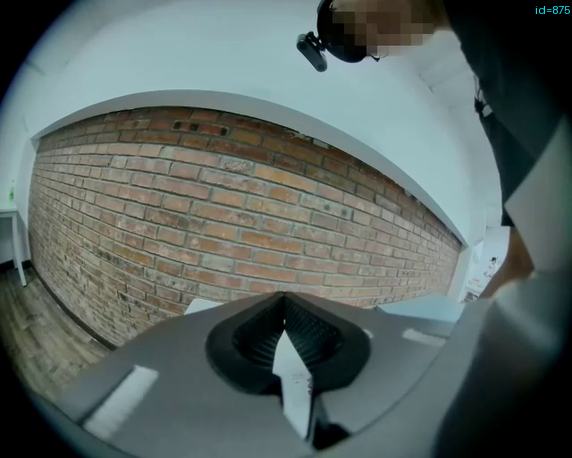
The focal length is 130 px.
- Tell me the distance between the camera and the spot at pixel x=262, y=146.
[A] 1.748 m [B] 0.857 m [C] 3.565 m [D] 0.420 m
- [D] 0.420 m
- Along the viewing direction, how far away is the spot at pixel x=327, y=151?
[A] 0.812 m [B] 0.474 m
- [B] 0.474 m
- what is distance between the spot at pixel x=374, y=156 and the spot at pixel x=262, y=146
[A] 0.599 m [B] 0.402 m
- [B] 0.402 m
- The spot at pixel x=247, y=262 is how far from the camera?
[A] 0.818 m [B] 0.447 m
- [B] 0.447 m
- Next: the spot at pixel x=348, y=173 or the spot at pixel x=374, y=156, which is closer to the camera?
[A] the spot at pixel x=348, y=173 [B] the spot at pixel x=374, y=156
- [B] the spot at pixel x=374, y=156
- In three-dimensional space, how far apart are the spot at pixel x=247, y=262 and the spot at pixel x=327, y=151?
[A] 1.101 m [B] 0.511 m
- [B] 0.511 m
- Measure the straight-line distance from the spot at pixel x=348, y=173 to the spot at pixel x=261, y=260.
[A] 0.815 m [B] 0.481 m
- [B] 0.481 m
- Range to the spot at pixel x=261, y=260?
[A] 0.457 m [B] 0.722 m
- [A] 0.457 m
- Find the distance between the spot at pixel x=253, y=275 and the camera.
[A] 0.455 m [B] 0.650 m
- [A] 0.455 m
